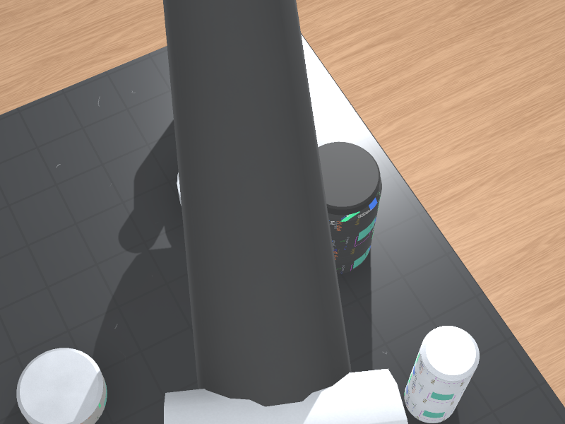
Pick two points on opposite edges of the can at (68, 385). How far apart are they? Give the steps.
True span ≈ 8.7 cm
Endpoints: (17, 385), (106, 385)
Apparent span = 106 − 17 = 89 px
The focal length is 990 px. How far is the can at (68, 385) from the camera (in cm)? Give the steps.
Depth = focal length × true span / apparent span = 990 × 8.7 / 89 = 96.8 cm
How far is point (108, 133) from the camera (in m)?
1.159
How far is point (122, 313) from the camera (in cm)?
105.0
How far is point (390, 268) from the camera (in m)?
1.079
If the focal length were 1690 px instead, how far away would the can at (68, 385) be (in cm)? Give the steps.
Depth = focal length × true span / apparent span = 1690 × 8.7 / 89 = 165.2 cm
